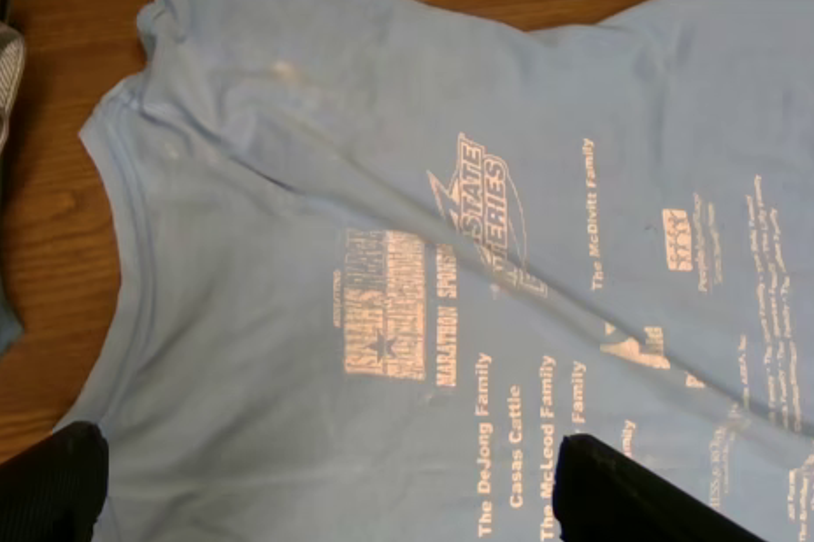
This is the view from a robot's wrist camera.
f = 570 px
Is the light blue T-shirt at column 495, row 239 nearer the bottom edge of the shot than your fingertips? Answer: no
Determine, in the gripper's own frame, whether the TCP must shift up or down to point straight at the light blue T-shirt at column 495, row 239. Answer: down
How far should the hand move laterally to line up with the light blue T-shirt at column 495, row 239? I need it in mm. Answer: right by 102
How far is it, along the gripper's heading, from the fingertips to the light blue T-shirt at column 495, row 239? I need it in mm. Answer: 257
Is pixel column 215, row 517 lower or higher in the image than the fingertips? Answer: lower
